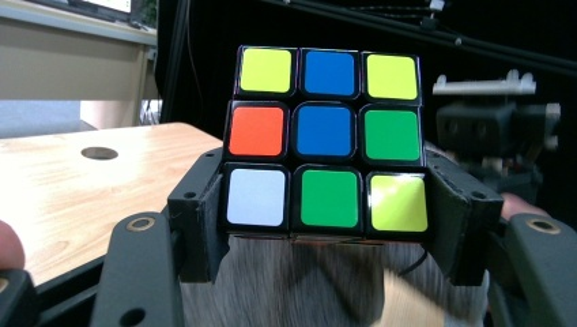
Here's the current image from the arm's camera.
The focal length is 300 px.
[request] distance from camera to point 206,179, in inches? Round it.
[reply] 3 in
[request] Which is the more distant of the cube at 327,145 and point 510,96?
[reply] point 510,96
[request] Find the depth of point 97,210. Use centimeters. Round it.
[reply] 33 cm
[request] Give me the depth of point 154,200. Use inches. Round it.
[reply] 15 in
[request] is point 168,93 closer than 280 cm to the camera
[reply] yes
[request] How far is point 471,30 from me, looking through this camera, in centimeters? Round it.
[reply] 101 cm
